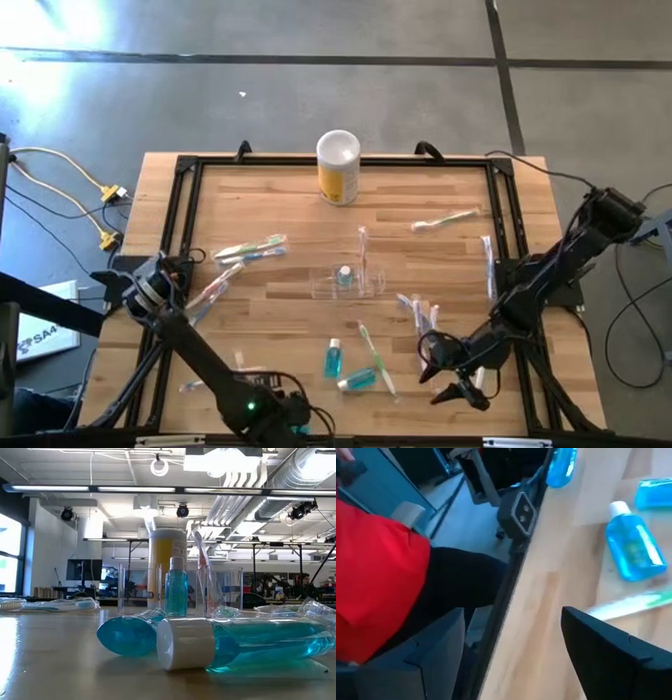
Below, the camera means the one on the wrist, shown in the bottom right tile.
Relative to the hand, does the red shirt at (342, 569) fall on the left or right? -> left
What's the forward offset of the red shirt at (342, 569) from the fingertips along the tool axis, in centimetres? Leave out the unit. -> 27.8
